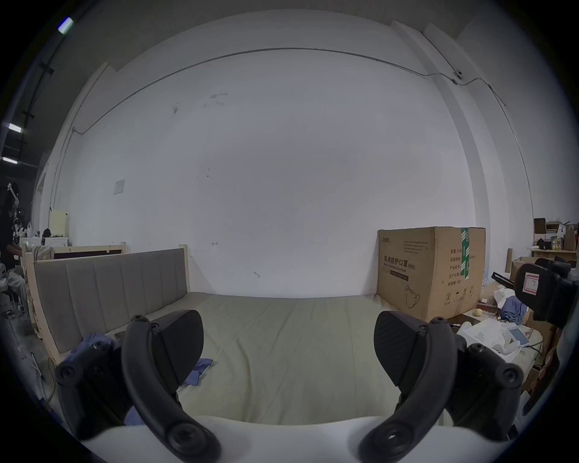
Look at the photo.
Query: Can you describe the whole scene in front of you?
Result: A bed with a plain greenish-grey sheet sits in front of a tall white wall, with a grey padded headboard on the left and blue cloth near it. A large cardboard box stands on the right, next to a cluttered area with papers and other items. Two dark gripper arms reach in from the bottom of the view.
Query: farther from camera: the point at 230,339 than the point at 191,223? (yes/no)
Result: No
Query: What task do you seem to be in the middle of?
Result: I seem to be tidying a bed, perhaps handling the blue cloth lying on it.
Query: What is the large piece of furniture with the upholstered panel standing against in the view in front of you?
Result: A white wall.
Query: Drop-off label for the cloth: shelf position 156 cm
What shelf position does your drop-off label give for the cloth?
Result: The label gives a shelf position of 156 cm.
Query: Tell me the depth offset from the crumpled blue garment near 200,369 to the olive bed sheet near 282,345.
Result: 20 centimetres
Query: What is the true 3D distance from the olive bed sheet near 282,345 to the point at 191,223?
Result: 114 centimetres
Query: Does the point at 280,321 or the point at 189,196 sit farther from the camera?
Result: The point at 189,196
